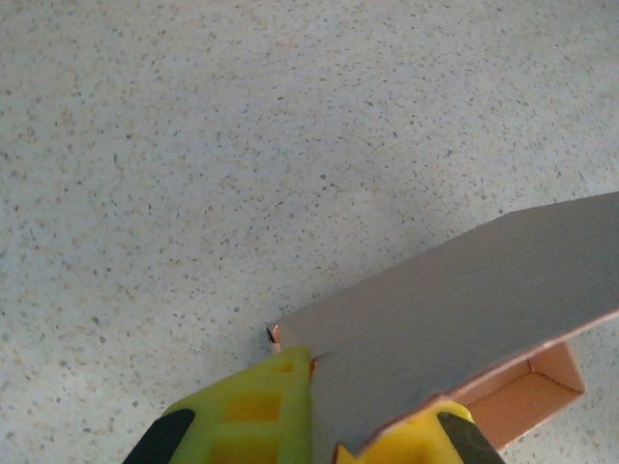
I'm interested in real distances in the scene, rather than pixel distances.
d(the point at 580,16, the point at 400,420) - 49 centimeters
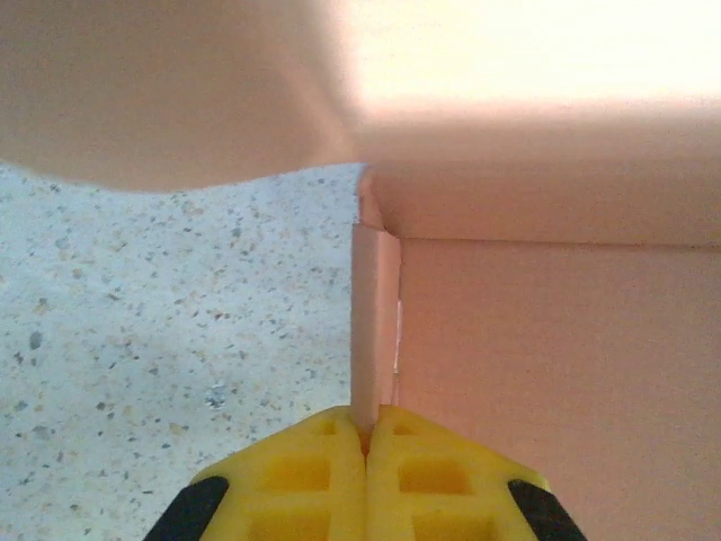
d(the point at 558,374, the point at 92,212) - 17 centimeters
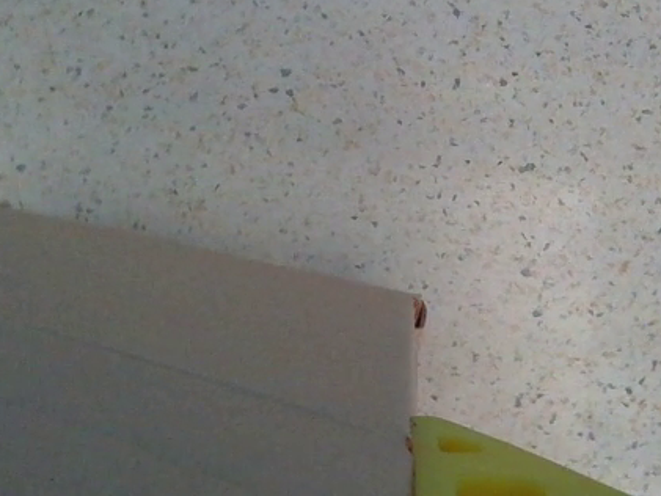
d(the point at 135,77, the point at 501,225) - 16 centimeters
